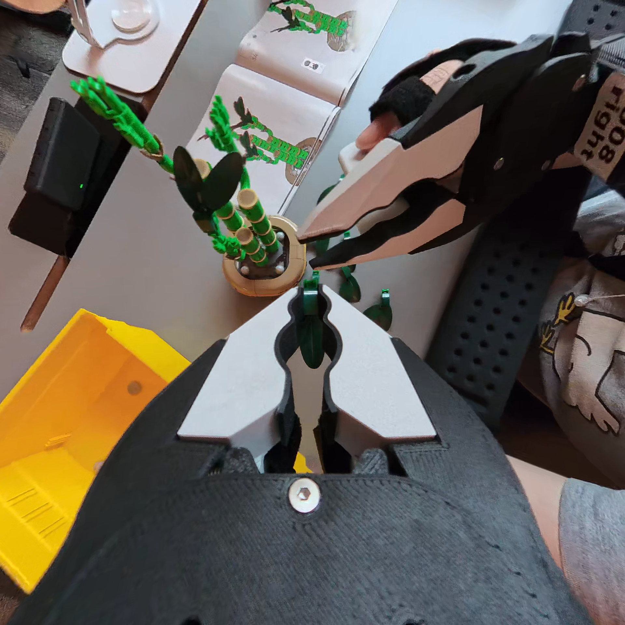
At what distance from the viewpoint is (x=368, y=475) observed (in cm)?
5.4

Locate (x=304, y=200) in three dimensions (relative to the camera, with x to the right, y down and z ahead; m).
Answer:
(-0.011, -0.155, 0.363)

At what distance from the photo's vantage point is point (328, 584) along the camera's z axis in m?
0.04

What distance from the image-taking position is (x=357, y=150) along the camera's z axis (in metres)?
0.15

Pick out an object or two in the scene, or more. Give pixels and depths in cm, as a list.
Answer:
- open instruction booklet [280,111]: 37.2 cm
- tan pot [263,287]: 29.8 cm
- black box [61,152]: 33.9 cm
- yellow bin [67,406]: 30.9 cm

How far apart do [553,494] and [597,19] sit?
22.69 inches

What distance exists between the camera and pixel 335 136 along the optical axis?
37.0 centimetres

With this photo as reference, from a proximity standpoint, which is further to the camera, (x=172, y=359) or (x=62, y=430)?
(x=62, y=430)

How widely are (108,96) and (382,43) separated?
0.43 metres

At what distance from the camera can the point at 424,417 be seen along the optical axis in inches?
2.68

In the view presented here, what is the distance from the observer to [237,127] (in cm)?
37.7

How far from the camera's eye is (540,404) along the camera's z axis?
39.9 cm

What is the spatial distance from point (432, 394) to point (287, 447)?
0.918ft

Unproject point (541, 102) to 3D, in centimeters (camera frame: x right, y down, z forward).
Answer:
(10.8, -10.0, 12.4)

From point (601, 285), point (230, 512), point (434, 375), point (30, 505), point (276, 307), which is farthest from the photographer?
point (601, 285)

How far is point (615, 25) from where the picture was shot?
1.115ft

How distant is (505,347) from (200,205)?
34.4 centimetres

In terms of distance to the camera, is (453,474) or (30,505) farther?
(30,505)
